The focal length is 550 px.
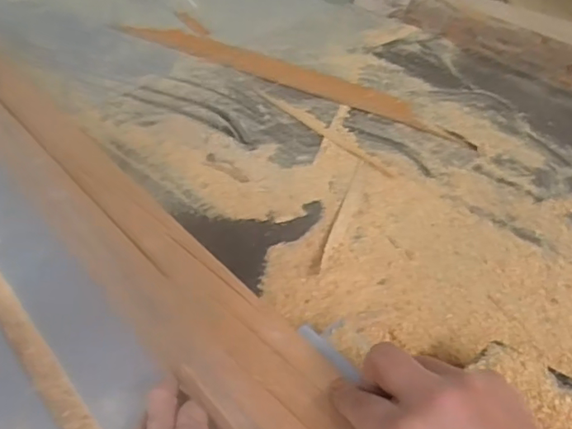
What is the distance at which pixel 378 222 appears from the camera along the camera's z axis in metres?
0.605

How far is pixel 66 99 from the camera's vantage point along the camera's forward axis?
848mm

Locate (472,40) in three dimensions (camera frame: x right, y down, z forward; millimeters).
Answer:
(311, -291, 903)

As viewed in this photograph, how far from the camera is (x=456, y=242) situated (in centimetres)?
57.5

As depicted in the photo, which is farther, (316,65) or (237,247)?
(316,65)

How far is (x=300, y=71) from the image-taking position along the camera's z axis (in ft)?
2.834

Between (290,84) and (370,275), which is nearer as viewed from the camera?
(370,275)

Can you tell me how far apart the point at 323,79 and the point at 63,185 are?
1.432ft

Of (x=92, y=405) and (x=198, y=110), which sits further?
(x=198, y=110)

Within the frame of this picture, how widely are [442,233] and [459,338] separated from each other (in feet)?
0.444

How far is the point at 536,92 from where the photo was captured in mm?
783

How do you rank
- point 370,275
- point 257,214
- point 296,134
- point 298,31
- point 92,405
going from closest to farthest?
point 92,405
point 370,275
point 257,214
point 296,134
point 298,31

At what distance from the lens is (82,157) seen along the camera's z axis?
1.949 feet

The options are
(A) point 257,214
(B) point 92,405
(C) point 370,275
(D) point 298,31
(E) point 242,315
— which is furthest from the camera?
(D) point 298,31

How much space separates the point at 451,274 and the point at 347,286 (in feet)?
0.344

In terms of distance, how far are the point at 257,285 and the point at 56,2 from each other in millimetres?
858

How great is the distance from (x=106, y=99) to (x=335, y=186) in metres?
0.407

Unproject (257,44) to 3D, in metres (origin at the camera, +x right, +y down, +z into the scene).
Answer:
(-0.049, -0.290, 0.939)

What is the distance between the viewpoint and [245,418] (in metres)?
0.361

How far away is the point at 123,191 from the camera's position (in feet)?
1.782

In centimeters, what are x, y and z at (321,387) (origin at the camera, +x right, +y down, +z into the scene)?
(2.4, 11.8, 37.3)

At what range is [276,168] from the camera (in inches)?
27.27

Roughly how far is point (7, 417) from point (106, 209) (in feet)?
0.643
